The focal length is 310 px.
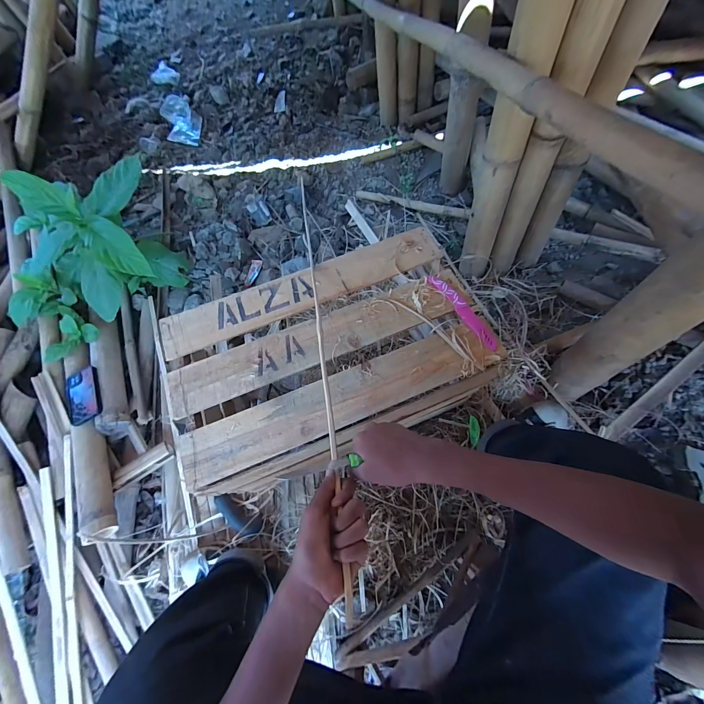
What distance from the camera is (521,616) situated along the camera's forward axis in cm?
37.9

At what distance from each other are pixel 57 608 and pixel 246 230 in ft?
4.08

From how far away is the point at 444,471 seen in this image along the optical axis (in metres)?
0.35

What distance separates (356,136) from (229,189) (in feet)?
2.05

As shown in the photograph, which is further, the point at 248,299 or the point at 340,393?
the point at 248,299

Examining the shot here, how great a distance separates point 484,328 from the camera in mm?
568

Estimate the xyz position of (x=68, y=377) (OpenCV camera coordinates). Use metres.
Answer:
(-0.814, 0.074, 0.894)

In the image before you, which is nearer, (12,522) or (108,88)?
(12,522)

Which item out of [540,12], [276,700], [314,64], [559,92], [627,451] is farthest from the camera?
[314,64]

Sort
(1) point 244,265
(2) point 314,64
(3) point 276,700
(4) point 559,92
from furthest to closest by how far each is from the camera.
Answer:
1. (2) point 314,64
2. (1) point 244,265
3. (4) point 559,92
4. (3) point 276,700

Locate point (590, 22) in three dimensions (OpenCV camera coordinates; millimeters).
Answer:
(390, -539, 510)

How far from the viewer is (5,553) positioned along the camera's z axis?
758mm

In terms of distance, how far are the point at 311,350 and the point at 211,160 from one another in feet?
4.60

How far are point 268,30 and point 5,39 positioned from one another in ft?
4.46

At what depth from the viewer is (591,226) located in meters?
1.07

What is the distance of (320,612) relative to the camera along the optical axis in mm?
314

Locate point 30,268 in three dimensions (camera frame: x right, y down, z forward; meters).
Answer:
(-0.949, -0.246, 0.920)

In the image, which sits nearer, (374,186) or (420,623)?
(420,623)

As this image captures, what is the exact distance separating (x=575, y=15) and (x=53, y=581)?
152.8 cm

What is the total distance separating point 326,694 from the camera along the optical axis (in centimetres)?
38.6

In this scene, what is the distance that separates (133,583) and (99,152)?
6.219ft

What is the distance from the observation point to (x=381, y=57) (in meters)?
1.24

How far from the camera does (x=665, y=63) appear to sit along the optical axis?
3.529 ft
